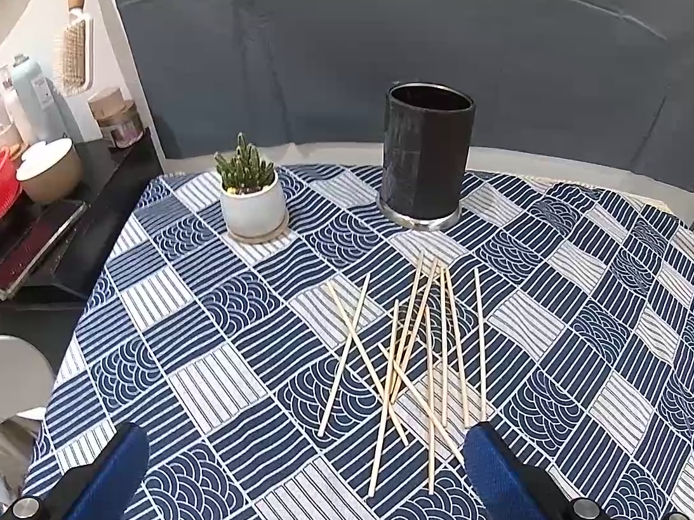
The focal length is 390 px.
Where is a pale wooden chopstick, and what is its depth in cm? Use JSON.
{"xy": [360, 305], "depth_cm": 40.7}
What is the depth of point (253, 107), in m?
0.567
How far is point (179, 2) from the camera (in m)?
0.414
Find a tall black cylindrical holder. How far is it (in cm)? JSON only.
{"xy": [427, 122], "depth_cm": 36.7}
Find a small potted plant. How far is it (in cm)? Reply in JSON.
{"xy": [254, 208], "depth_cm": 43.7}
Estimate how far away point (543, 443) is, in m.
0.295
